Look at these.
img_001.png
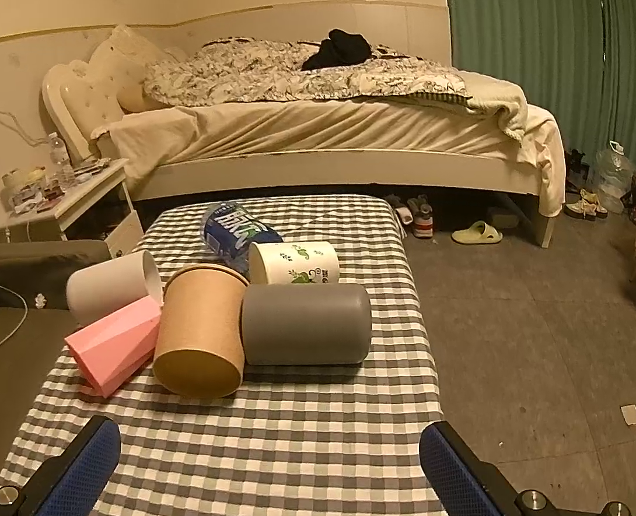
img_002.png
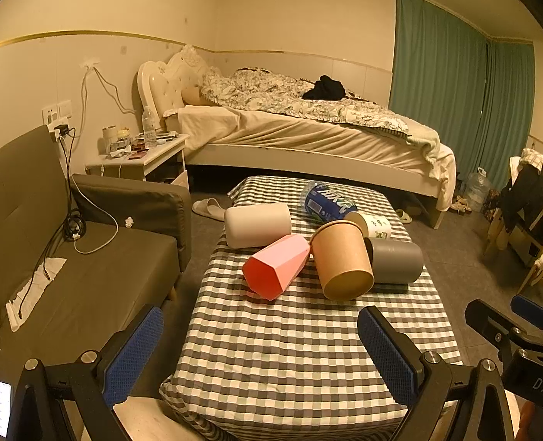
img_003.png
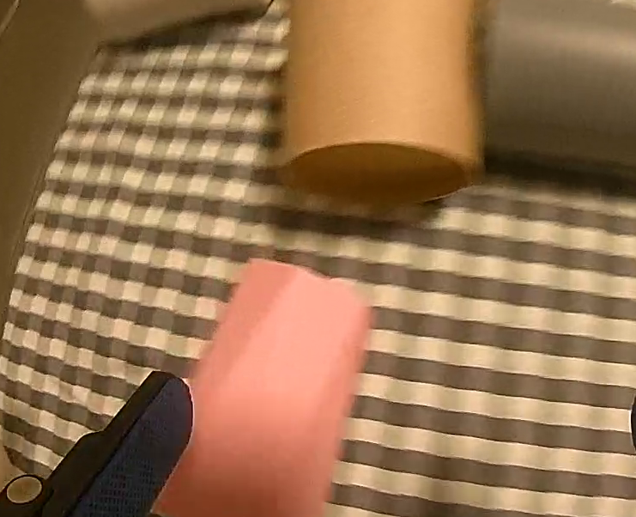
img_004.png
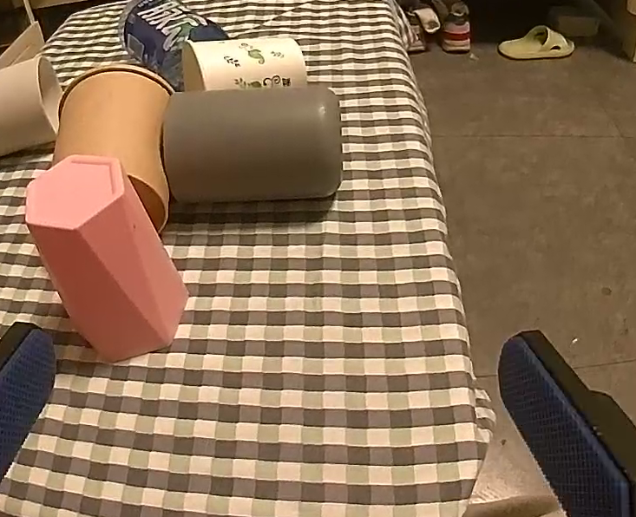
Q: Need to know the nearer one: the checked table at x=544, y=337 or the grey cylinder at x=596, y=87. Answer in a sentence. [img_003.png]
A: I'd say the grey cylinder.
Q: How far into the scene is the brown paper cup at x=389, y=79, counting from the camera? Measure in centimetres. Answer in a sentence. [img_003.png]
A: That's 16.6 centimetres.
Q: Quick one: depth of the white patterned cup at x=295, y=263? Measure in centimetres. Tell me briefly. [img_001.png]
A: 34.8 centimetres.
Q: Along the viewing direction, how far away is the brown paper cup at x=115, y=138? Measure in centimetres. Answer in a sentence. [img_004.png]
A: It's 27.9 centimetres away.
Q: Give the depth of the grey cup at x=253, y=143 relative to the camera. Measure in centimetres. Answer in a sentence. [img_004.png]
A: The camera is 29.6 centimetres from the grey cup at x=253, y=143.
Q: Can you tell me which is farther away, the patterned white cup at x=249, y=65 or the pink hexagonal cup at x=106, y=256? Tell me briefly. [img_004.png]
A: the patterned white cup
